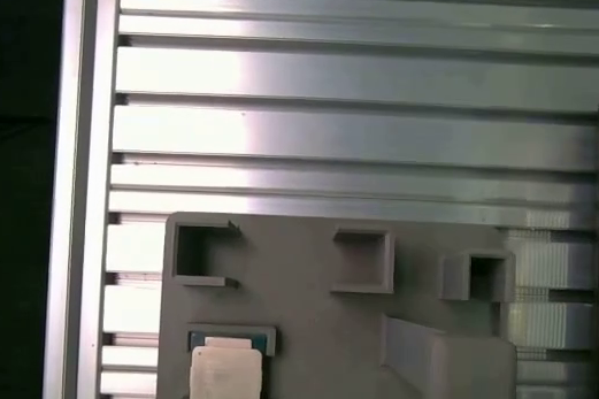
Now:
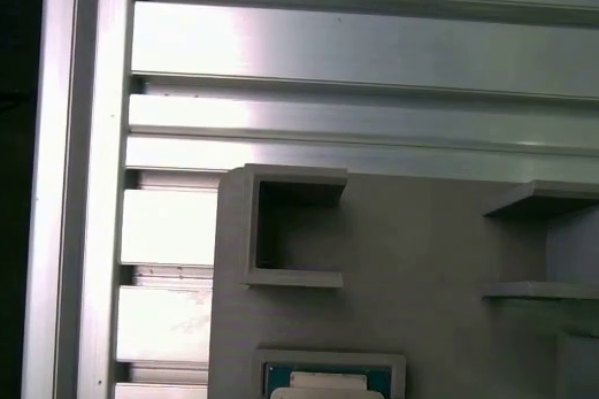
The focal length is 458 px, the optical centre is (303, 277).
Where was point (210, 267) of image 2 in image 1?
[162, 273]
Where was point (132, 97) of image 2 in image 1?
[113, 166]
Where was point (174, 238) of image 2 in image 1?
[139, 255]
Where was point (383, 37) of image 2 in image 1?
[272, 125]
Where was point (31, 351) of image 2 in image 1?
[51, 325]
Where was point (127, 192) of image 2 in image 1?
[110, 226]
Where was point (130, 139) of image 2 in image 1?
[111, 193]
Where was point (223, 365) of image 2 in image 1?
[167, 334]
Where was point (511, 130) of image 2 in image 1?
[355, 184]
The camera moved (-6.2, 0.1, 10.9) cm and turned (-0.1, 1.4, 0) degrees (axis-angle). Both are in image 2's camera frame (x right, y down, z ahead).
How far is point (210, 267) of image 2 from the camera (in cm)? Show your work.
In image 1: (162, 273)
Lens distortion: small
Corrected for the turn = (162, 273) rotated by (0.1, -1.4, 0) degrees = (150, 272)
Parallax in x = 150 - 210 = -60 px
Pixels from centre = 150 - 303 = -153 px
Depth = (focal length · move right - pixels from centre · move ahead) / parallax = (458 · (-6.2) - (-153) · 10.9) / (-60) = (-2839.6 - (-1667.7)) / (-60) = -1171.9 / (-60) = 19.5 cm
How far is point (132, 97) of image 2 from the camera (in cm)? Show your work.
In image 1: (113, 166)
Lens distortion: small
Corrected for the turn = (113, 166) rotated by (0.1, -1.4, 0) degrees = (100, 164)
Parallax in y = 164 - 97 = 67 px
Pixels from centre = 164 - 277 = -113 px
Depth = (focal length · move down - pixels from centre · move ahead) / parallax = (458 · 0.1 - (-113) · 10.9) / 67 = (45.8 - (-1231.7)) / 67 = 1277.5 / 67 = 19.1 cm
